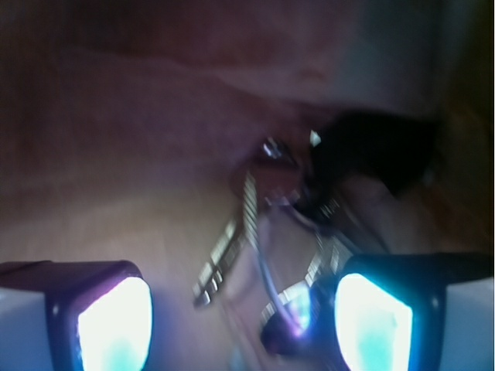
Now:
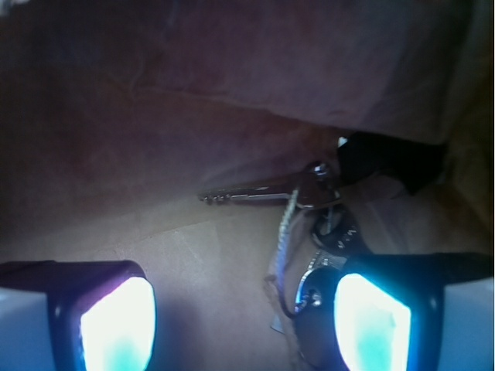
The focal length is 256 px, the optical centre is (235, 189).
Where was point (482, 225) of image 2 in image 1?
[479, 232]
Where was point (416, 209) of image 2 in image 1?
[400, 216]
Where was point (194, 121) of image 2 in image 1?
[138, 104]
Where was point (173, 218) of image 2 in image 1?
[109, 222]
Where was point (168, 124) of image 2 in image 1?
[105, 105]
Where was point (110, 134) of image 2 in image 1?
[34, 113]
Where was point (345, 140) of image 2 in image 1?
[318, 137]
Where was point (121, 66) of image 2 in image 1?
[40, 21]
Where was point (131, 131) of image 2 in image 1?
[60, 112]
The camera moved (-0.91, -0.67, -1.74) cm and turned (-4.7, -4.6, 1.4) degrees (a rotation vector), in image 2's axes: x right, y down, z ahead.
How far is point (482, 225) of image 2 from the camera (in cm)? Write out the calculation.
In image 1: (479, 232)
Lens distortion: too large to triangulate
Depth ≈ 7.7 cm
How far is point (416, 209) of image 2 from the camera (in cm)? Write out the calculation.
In image 1: (400, 216)
Lens distortion: too large to triangulate
Depth ≈ 9.1 cm
